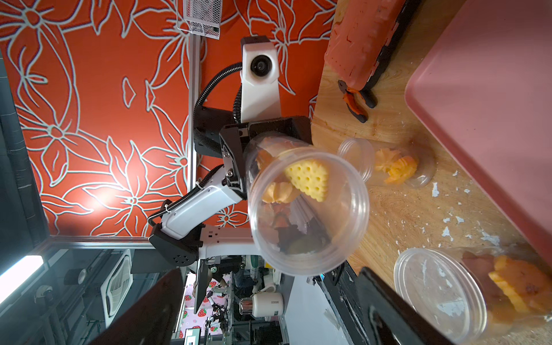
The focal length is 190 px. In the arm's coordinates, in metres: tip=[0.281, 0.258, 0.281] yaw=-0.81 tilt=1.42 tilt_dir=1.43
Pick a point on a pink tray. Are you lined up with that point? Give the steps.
Pink tray: pixel (478, 94)
Spot straight below the gripper: (298, 278)
Offset right in the picture ~ -0.009 m (measured in the arm's xy plane; from this camera angle, the point appears right of the landing spot)
Offset up in the picture ~ 0.183 m
Picture right, in the arm's axes = (cos(yaw), sin(yaw)) = (cos(-0.81), sin(-0.81)) = (0.689, -0.724)
Picture up, in the arm's axes = (-sin(yaw), cos(yaw)) = (0.724, 0.689)
Move = offset right * picture right + offset up * picture up = -0.009 * (0.689, -0.724) + 0.183 * (0.724, 0.689) = (0.126, 0.133) m
Goal = tip + move = (0.281, 0.258) + (0.126, 0.133) = (0.407, 0.391) m
Length of the move = sqrt(0.126**2 + 0.133**2) = 0.183 m
Lined up (within 0.02 m)? 0.183 >= 0.02, so no
